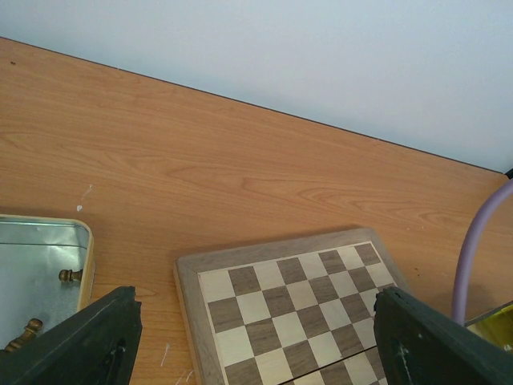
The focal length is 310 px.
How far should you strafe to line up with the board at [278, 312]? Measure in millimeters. It's 23 mm right.
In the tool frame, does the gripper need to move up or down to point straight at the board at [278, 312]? Move down.
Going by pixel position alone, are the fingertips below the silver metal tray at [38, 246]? Yes.
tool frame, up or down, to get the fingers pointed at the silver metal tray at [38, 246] It's down.
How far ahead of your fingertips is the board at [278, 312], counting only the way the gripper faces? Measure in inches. 6.9 in in the pointing direction.
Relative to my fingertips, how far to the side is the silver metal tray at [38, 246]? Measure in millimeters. 219 mm left, roughly.
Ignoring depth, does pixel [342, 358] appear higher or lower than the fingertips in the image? In the image, pixel [342, 358] appears lower than the fingertips.
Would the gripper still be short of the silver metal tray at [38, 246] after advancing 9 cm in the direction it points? Yes.
